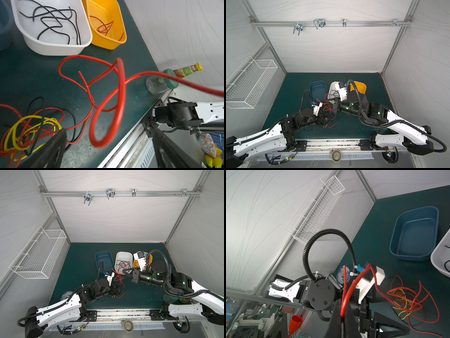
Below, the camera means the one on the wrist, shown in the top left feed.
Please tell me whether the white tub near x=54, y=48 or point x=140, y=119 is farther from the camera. point x=140, y=119
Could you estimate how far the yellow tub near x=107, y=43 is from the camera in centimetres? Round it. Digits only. 33
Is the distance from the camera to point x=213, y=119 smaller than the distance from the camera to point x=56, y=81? No.
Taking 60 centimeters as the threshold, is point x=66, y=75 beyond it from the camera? No.
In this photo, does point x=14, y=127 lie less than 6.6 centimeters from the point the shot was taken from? No.
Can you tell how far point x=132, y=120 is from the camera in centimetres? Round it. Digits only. 35
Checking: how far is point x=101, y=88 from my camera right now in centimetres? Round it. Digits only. 31
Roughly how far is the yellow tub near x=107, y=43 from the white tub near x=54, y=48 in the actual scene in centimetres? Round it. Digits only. 18
